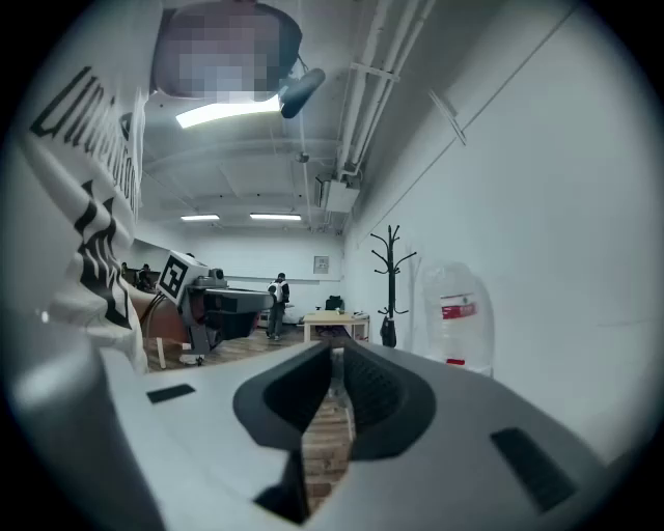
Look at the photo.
Where along the depth axis is the spot at pixel (368,291), counting from the camera? 2.49 meters
What's the distance to the spot at pixel (455,296) from the camera position? 0.59 meters
What's the camera depth reading for the spot at pixel (323,199)? 2.98 meters
If you measured straight from the spot at pixel (380,233) to the spot at pixel (455,296) with a ruler, what would you get? 1.59 meters
How far away from the viewer does the spot at pixel (274,268) sit? 4.65 meters
